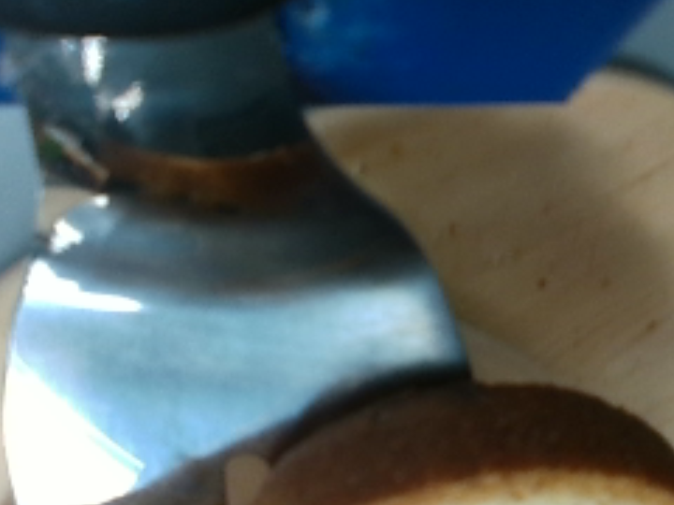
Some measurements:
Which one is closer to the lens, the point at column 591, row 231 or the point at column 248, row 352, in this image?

The point at column 248, row 352

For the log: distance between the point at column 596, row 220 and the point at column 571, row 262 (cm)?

1 cm

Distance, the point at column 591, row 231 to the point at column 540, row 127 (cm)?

2 cm

